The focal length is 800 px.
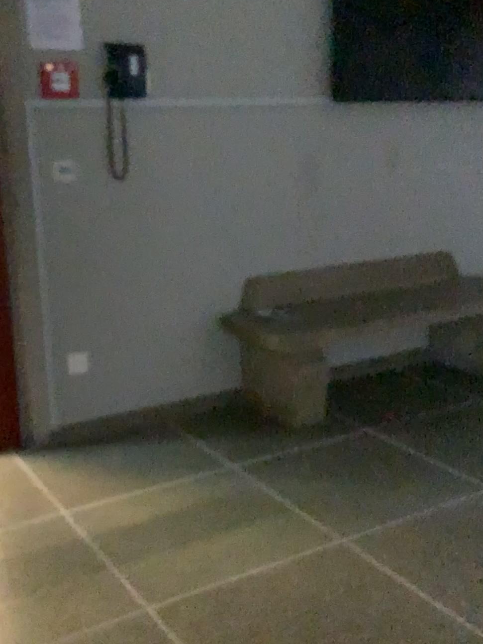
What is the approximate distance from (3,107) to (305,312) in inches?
61.7

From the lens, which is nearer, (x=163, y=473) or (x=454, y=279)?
(x=163, y=473)

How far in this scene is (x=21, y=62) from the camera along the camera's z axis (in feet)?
10.1

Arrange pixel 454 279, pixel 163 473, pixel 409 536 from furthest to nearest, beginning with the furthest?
1. pixel 454 279
2. pixel 163 473
3. pixel 409 536

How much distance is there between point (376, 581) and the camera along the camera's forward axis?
93.5 inches

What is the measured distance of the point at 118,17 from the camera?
324 cm

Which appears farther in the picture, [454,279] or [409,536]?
[454,279]

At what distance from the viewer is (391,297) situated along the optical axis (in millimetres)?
3959

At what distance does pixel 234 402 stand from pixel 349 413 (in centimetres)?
55

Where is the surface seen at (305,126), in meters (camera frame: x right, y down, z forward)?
(0.30, -0.93, 3.82)

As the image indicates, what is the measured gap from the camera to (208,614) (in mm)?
2224

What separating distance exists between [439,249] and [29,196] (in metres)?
2.30

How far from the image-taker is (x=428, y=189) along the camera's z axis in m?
4.31

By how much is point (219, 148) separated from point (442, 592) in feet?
6.97

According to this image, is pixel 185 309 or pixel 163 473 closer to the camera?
pixel 163 473

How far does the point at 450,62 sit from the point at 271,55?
1.05 metres

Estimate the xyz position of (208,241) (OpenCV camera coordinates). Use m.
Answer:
(-0.15, -0.37, 3.67)

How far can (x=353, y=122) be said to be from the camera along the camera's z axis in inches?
156

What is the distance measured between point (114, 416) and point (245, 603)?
1.47m

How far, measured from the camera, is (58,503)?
2.89 m

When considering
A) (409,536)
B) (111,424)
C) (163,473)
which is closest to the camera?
(409,536)

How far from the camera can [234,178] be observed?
3678 millimetres

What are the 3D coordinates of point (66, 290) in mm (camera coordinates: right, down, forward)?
(-735, -134, 3356)
